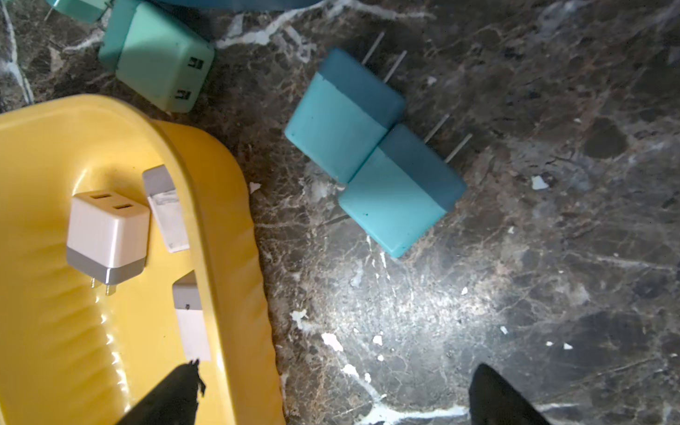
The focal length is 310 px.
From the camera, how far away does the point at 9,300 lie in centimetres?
19.3

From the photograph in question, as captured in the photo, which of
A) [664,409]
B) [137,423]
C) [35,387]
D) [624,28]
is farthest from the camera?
[35,387]

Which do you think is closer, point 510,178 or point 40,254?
point 510,178

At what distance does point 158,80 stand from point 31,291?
0.16 metres

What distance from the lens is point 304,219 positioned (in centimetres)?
18.3

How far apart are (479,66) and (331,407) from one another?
0.664 feet

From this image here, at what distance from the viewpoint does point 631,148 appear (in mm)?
140

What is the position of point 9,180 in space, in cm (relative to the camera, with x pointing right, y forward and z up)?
(-20.2, 18.4, 1.9)

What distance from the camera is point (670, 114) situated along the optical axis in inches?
5.28

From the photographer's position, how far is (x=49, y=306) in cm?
21.0

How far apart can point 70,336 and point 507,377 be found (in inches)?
11.17

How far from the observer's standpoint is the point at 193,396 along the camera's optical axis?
0.09 meters

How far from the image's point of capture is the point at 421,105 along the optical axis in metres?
0.16

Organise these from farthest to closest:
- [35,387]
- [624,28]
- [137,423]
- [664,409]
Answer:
[35,387] → [664,409] → [624,28] → [137,423]

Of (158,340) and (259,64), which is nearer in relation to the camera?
(259,64)

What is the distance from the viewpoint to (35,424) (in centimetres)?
20.1

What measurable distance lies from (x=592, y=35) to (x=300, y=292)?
0.612 feet

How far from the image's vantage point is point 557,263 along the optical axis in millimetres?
156

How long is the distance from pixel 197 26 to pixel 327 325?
18.2cm

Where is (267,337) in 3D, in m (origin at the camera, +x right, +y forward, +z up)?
(-0.043, 0.187, -0.068)

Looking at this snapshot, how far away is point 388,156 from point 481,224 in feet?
0.20

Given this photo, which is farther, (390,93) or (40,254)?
(40,254)

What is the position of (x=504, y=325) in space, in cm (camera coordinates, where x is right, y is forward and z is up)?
(8.6, 16.9, -5.5)
